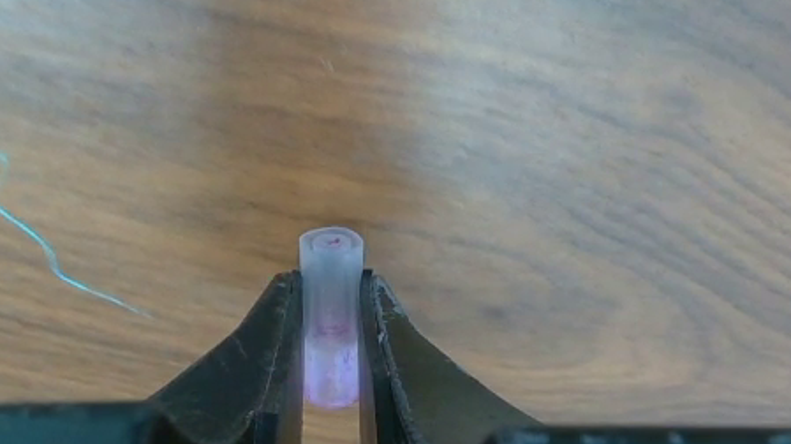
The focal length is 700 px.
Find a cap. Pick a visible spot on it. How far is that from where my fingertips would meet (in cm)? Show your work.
Where the fingertips would meet: pixel (331, 290), depth ~ 14.9 cm
Cap: pixel (333, 310), depth ~ 14.8 cm
Forward = object depth - fingertip depth = 14.8 - 14.9 = -0.1 cm
Right of the fingertips ~ 0.1 cm
Down from the fingertips ~ 0.4 cm
Distance = sqrt(forward**2 + right**2 + down**2) = sqrt((-0.1)**2 + 0.1**2 + 0.4**2) = 0.4 cm
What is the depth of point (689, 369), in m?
0.182
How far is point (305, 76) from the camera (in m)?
0.136
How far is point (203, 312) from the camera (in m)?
0.166
